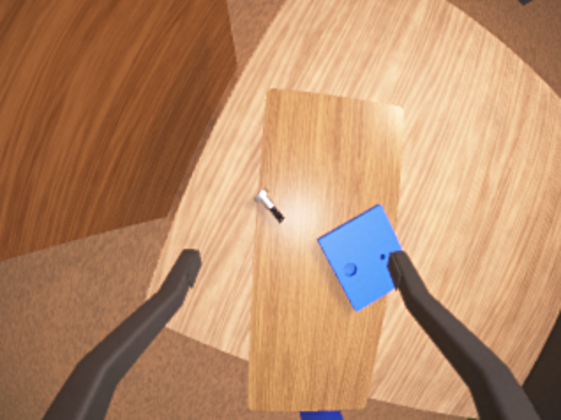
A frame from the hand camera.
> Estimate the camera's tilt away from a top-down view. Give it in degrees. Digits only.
4
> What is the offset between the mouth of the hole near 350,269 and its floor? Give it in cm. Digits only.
1
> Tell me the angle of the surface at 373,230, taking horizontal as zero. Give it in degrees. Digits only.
0
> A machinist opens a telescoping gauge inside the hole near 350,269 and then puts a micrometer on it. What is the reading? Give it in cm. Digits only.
2
